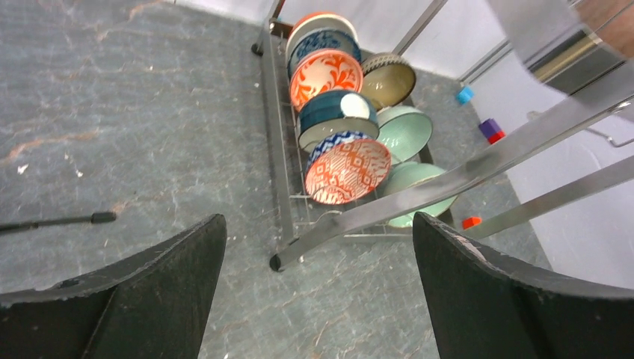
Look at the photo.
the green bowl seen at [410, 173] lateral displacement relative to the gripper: Right: 12.3 centimetres
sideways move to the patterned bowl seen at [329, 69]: Right: 1.5 centimetres
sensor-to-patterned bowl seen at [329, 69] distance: 48.0 centimetres
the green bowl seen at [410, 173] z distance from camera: 43.6 centimetres
